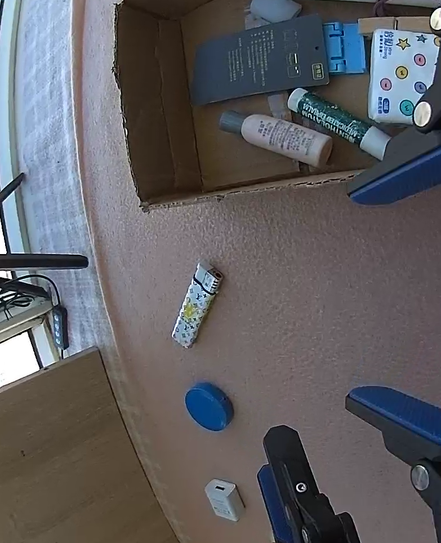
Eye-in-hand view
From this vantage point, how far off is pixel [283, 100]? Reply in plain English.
Looks like 20.2 cm.
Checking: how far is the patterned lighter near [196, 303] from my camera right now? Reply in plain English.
It's 28.4 cm away.
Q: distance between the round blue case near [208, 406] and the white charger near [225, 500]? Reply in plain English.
Roughly 13.1 cm.
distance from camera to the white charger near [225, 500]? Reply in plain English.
Close to 33.1 cm.
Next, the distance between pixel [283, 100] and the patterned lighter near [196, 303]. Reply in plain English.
It comes to 16.9 cm.
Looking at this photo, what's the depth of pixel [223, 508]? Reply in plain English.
That's 34.0 cm.
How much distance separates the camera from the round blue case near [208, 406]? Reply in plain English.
It's 31.0 cm away.
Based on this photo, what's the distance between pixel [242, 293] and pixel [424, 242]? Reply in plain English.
I get 14.0 cm.
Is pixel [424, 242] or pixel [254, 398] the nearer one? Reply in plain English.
Pixel [424, 242], I think.
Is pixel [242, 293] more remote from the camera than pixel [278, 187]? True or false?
true
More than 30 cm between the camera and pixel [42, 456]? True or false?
true
